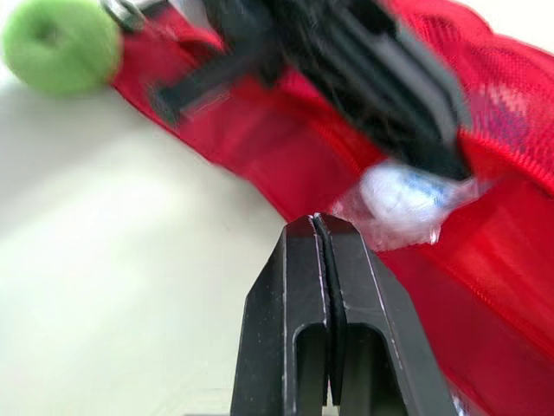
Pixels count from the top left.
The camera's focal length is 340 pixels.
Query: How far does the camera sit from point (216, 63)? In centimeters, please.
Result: approx. 12.4cm
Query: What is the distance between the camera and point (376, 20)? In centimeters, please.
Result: approx. 11.1cm
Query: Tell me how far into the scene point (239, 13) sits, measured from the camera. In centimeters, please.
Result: approx. 12.1cm
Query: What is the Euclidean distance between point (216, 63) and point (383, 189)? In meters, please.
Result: approx. 0.077m
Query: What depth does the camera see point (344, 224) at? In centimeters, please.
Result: approx. 8.3cm
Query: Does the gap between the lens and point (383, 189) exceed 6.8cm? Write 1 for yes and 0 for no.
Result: 1
